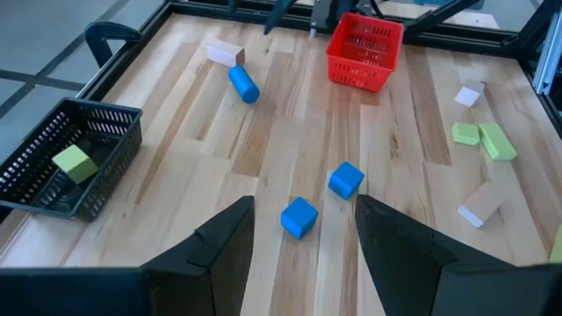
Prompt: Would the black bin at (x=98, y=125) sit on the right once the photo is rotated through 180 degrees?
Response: yes

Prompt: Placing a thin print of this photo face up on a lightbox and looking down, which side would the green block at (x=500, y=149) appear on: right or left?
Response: right

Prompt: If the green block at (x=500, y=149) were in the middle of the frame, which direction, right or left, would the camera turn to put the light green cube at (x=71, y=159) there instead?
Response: left

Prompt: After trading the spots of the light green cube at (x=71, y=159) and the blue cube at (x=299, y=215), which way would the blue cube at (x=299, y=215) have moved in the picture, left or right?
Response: left

